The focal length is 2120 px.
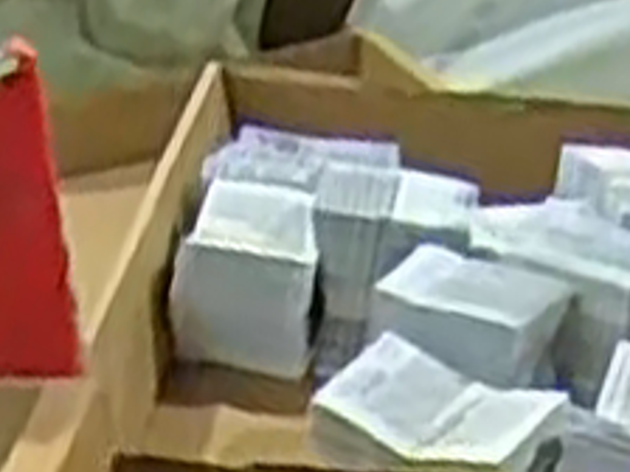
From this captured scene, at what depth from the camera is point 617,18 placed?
55.28 inches

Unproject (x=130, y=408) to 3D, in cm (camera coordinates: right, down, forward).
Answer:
(-7.0, 6.5, 79.7)

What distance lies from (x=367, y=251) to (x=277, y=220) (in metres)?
0.054

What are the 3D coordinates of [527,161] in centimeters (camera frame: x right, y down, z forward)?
(10.2, -3.6, 101.9)

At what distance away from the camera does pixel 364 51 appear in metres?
1.313

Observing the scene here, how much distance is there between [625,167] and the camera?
94.8 centimetres

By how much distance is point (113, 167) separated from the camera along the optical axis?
1.287 meters

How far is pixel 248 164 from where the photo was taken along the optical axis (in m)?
0.917

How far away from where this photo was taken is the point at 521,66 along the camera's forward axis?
4.722 feet

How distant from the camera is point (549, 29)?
142.1 cm

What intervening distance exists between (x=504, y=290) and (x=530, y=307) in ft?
0.042

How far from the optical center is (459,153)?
1024mm

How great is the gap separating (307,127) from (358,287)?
0.156m

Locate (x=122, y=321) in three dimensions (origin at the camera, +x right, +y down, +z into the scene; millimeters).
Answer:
(-74, 33, 816)

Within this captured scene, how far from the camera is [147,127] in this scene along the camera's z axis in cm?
127.4

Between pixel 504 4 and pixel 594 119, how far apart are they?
1.998 feet

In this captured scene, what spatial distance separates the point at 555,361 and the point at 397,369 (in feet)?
0.259
